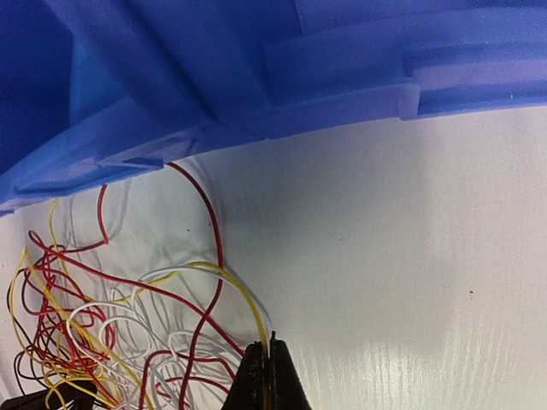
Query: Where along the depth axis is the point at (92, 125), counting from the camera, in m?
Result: 0.073
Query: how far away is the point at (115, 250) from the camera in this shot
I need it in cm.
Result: 15.0
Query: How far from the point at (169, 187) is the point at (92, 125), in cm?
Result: 6.2
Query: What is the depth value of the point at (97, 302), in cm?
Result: 15.6
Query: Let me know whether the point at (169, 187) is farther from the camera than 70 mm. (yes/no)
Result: yes
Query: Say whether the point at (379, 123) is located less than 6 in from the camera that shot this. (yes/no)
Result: yes
